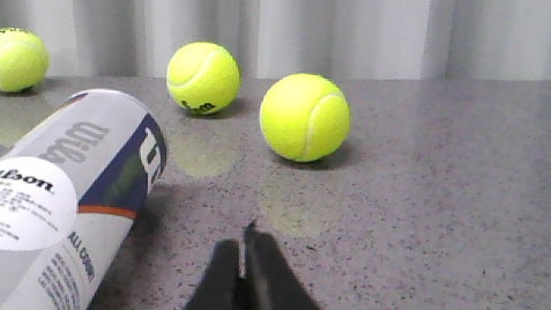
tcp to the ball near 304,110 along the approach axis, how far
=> Around 283 mm.
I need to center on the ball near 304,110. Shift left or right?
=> Right.
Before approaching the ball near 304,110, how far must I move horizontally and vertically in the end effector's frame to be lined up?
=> Right: 44 mm, then down: 62 mm.
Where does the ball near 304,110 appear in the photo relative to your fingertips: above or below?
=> Above.
